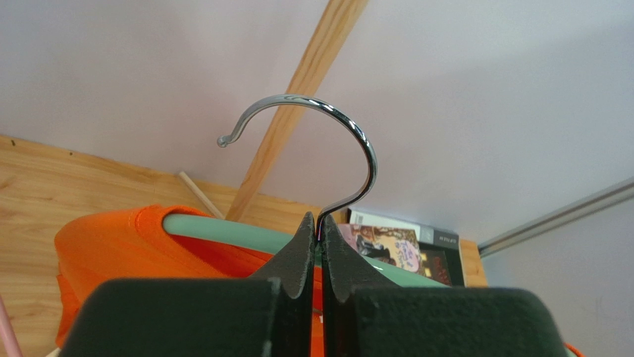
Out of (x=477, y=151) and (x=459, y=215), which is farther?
(x=459, y=215)

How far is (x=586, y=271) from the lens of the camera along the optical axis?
0.677 metres

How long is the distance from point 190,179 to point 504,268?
0.805 metres

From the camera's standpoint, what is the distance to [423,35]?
0.376 m

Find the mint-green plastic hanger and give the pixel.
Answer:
(223, 232)

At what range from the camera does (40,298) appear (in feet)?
1.420

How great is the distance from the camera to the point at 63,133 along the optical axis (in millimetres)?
514

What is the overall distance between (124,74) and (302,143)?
269 mm

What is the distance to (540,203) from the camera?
706 mm

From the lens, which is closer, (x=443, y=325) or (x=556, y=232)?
(x=443, y=325)

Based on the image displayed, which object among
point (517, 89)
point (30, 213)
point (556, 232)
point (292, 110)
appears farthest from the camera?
point (556, 232)

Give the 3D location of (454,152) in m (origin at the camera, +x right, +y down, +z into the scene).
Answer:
(0.232, -0.051, 0.558)

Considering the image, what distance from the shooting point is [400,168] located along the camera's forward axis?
598 mm

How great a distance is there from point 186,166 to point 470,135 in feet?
1.638

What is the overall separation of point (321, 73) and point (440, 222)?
60.9 centimetres

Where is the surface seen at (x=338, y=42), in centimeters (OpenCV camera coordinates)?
(1.4, -11.4, 26.1)

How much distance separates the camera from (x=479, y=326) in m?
0.031

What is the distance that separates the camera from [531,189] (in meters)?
0.659
